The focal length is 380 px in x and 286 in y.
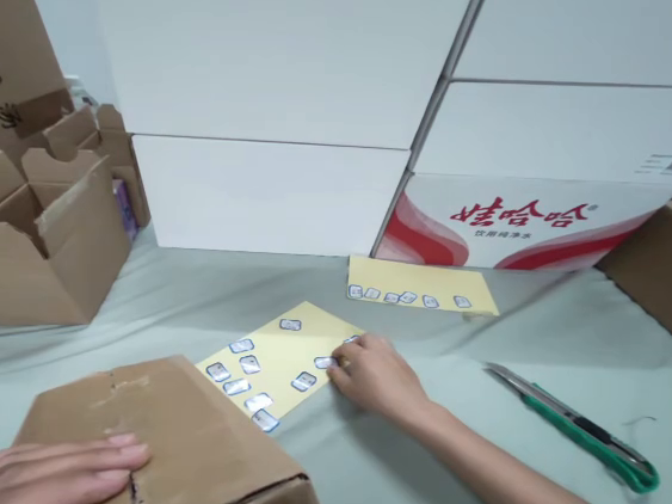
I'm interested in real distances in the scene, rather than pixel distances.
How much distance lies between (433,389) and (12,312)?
491mm

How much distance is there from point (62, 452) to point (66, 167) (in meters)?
0.481

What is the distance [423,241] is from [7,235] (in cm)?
52.7

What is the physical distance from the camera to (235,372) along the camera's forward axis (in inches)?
15.15

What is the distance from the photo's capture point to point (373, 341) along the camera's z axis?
0.405 meters

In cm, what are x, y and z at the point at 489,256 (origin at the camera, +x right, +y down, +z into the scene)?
(23.1, 1.5, 65.4)

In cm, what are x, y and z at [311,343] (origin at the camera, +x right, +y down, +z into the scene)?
(-3.0, 14.7, 44.5)

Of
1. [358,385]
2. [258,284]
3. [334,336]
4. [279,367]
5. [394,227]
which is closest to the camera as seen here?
[358,385]

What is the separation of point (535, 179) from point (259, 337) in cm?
42.7

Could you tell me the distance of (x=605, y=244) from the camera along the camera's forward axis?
0.661 meters

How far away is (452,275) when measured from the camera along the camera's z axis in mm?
639

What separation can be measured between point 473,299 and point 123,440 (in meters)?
0.535

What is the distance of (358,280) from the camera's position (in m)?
0.579

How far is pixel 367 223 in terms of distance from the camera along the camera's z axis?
64.3cm

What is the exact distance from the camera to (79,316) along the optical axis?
38.9 cm

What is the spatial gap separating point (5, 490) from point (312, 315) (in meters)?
0.409

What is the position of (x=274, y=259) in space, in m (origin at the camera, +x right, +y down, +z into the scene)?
(-0.101, 0.018, 0.602)

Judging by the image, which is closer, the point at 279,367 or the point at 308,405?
the point at 308,405

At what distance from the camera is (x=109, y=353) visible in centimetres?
37.7

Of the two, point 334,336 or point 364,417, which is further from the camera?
point 334,336

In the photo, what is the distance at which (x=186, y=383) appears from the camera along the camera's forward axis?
0.720ft

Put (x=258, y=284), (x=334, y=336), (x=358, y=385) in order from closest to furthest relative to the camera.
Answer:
(x=358, y=385) → (x=334, y=336) → (x=258, y=284)

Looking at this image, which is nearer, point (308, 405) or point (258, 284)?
point (308, 405)
